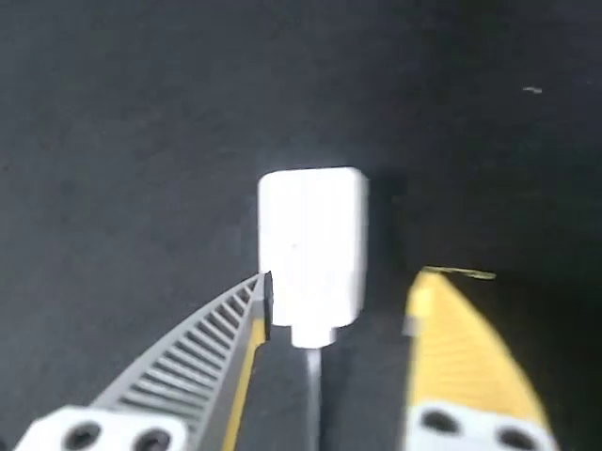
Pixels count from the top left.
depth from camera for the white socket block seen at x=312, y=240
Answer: ~13.4 centimeters
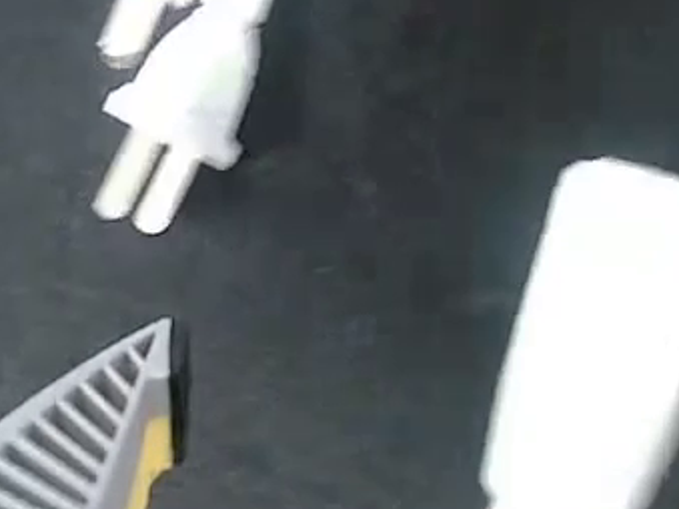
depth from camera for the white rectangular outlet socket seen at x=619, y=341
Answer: ~13.6 centimeters
